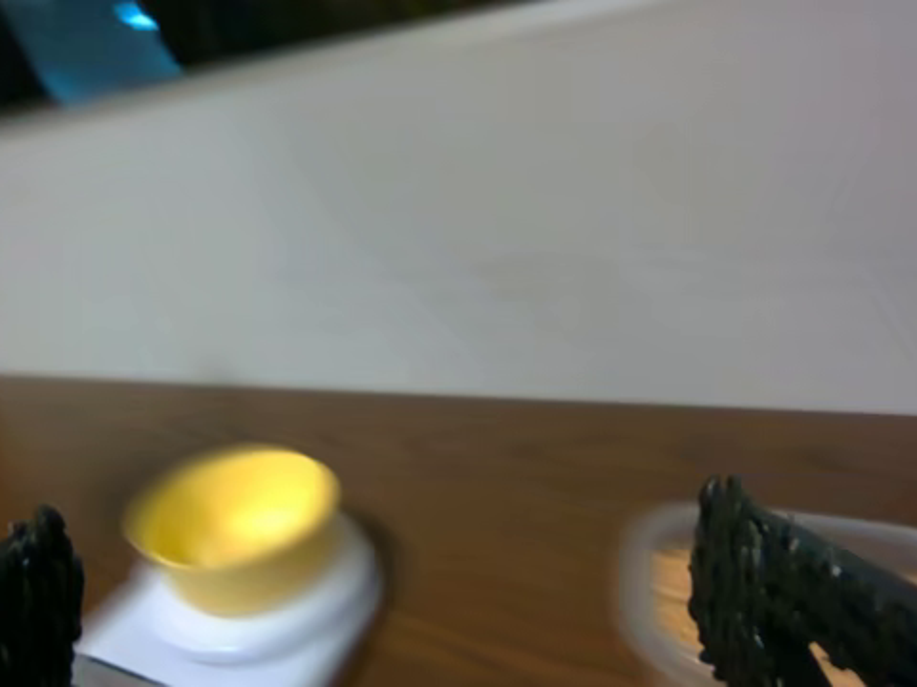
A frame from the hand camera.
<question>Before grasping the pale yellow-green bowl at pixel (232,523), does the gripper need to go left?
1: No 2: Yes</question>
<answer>2</answer>
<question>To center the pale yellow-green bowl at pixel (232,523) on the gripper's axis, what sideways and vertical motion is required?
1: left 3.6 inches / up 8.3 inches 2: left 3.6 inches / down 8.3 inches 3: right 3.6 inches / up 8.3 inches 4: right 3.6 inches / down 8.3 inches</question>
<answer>2</answer>
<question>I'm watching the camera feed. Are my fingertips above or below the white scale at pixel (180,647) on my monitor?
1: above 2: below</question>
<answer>1</answer>
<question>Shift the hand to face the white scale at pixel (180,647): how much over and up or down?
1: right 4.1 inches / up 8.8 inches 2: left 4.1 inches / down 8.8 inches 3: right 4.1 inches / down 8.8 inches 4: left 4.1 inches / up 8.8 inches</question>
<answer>2</answer>
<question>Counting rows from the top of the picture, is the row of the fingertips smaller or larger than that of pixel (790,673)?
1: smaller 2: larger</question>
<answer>1</answer>
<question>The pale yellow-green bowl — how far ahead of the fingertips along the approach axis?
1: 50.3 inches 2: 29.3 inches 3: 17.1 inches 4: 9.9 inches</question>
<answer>4</answer>
